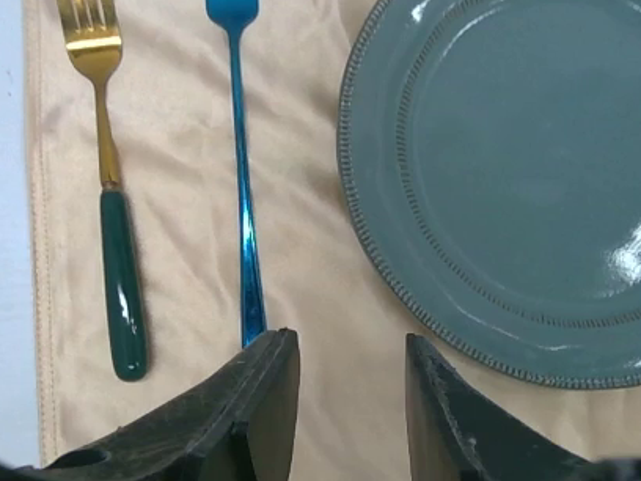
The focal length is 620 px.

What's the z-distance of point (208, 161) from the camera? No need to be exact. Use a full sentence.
Along the camera's viewing axis, point (208, 161) is 28 centimetres out.
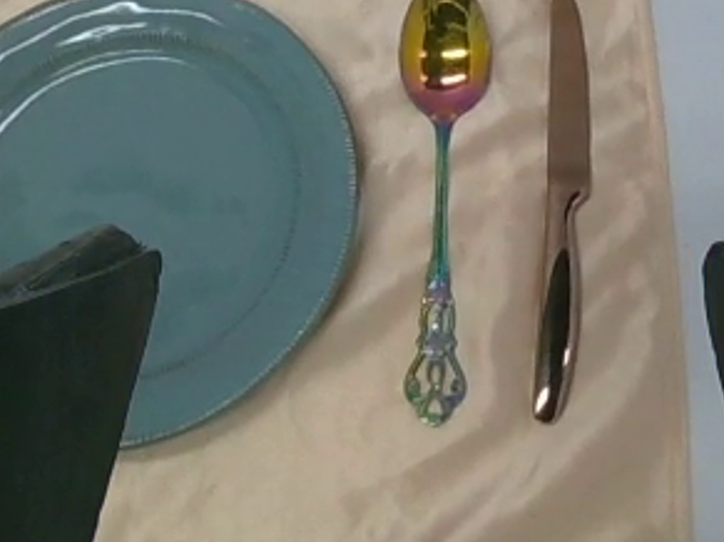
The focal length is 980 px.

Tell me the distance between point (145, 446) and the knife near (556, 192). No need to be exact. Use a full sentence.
The real-world distance between point (145, 446) and the knife near (556, 192) is approximately 21 centimetres.
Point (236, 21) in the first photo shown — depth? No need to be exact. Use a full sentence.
Point (236, 21) in the first photo shown is at a depth of 29 centimetres.
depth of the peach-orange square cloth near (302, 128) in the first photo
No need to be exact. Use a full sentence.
Looking through the camera, the peach-orange square cloth near (302, 128) in the first photo is about 28 centimetres away.
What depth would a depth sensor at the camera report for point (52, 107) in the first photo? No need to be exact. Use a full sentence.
The scene depth at point (52, 107) in the first photo is 28 centimetres.
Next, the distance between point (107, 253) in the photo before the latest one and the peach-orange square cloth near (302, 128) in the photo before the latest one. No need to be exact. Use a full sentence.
The Euclidean distance from point (107, 253) in the photo before the latest one to the peach-orange square cloth near (302, 128) in the photo before the latest one measures 10 centimetres.
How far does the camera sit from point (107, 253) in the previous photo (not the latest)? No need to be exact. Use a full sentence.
Point (107, 253) in the previous photo (not the latest) is at a depth of 27 centimetres.
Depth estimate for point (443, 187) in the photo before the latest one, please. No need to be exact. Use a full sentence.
The z-distance from the camera to point (443, 187) in the photo before the latest one is 27 centimetres.
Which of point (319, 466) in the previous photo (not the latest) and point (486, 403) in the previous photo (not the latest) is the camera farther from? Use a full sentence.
Of point (319, 466) in the previous photo (not the latest) and point (486, 403) in the previous photo (not the latest), the one sitting further away is point (319, 466) in the previous photo (not the latest).
